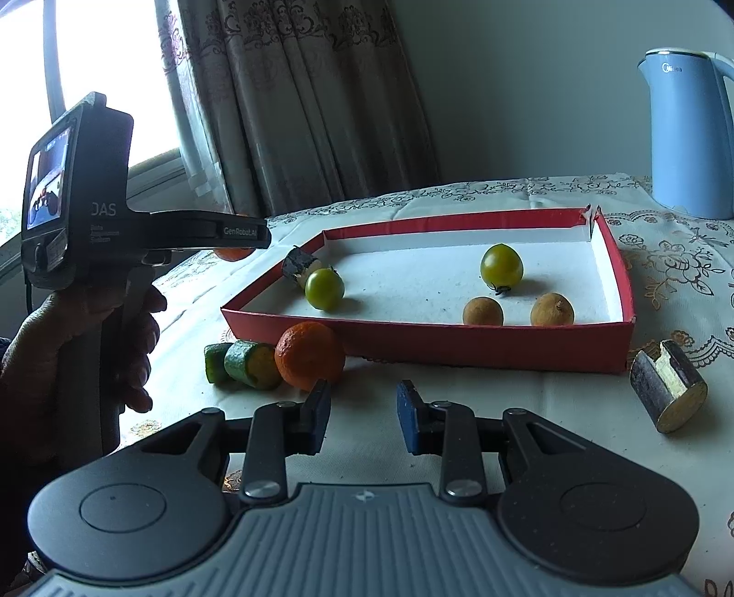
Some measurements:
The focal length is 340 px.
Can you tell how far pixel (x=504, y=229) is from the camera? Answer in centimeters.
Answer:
around 32 cm
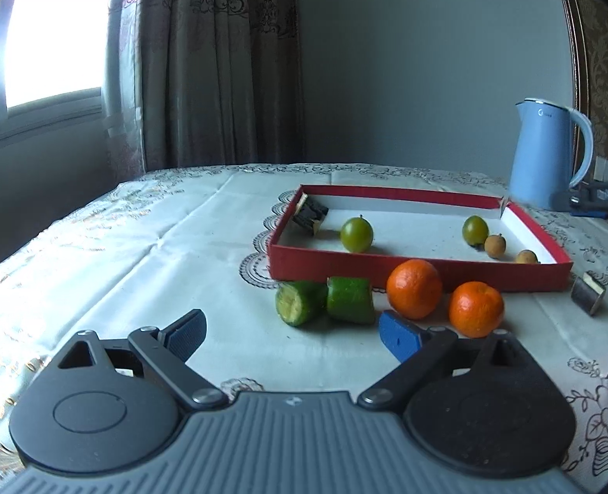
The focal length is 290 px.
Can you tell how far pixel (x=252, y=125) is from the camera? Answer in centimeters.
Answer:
around 101 cm
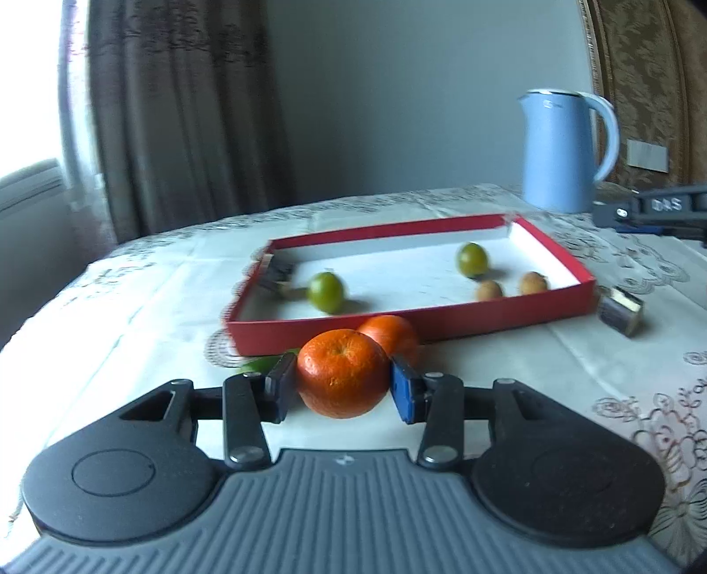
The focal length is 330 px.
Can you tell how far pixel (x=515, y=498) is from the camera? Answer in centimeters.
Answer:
around 4 cm
